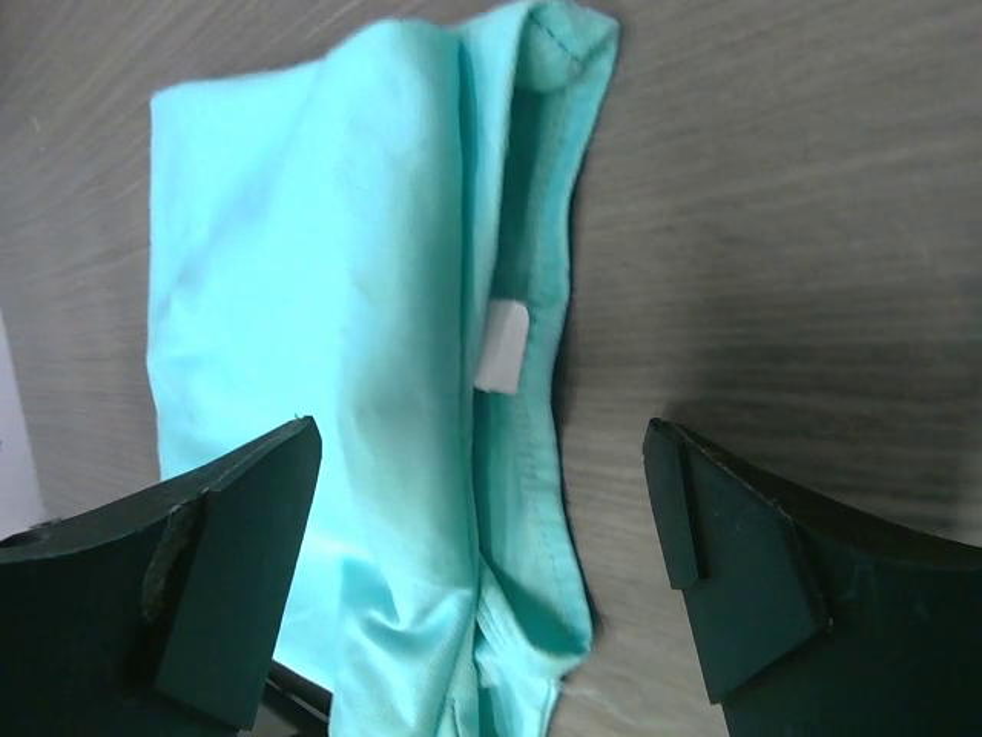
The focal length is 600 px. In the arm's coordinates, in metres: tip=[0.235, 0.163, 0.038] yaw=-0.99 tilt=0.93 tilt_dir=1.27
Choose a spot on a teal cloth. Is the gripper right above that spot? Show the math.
Teal cloth: pixel (346, 200)
Where the gripper would land: (544, 417)
Gap right in the picture ≈ -0.031 m
Gap up in the picture ≈ 0.058 m
Picture right, in the arm's axes = (cos(yaw), sin(yaw)) = (cos(-0.99), sin(-0.99)) = (0.549, -0.836)
Picture up, in the arm's axes = (-sin(yaw), cos(yaw)) = (0.836, 0.549)
Move = gap right * picture right + gap up * picture up = -0.031 * (0.549, -0.836) + 0.058 * (0.836, 0.549) = (0.031, 0.058) m
Goal = tip + move = (0.235, 0.163) + (0.031, 0.058) = (0.266, 0.221) m
Distance to move = sqrt(0.031^2 + 0.058^2) = 0.066 m
Lined up (within 0.02 m)? 0.066 >= 0.02, so no
